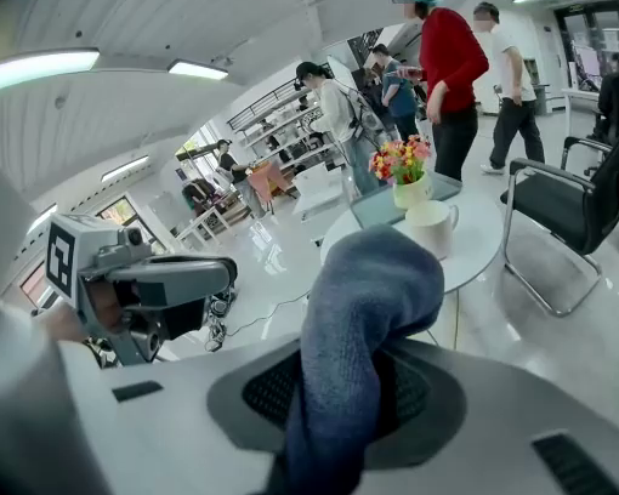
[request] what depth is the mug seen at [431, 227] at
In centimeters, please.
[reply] It's about 26.3 cm away.
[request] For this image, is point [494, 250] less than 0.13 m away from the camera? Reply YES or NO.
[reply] NO
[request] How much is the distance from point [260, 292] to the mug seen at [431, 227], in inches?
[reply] 66.6 in or so.
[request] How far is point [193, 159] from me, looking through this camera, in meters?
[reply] Point [193, 159] sits about 4.602 m away.
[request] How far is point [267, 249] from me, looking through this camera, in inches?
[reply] Roughly 93.9 in.
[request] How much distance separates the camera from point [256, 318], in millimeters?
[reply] That's 1490 mm.
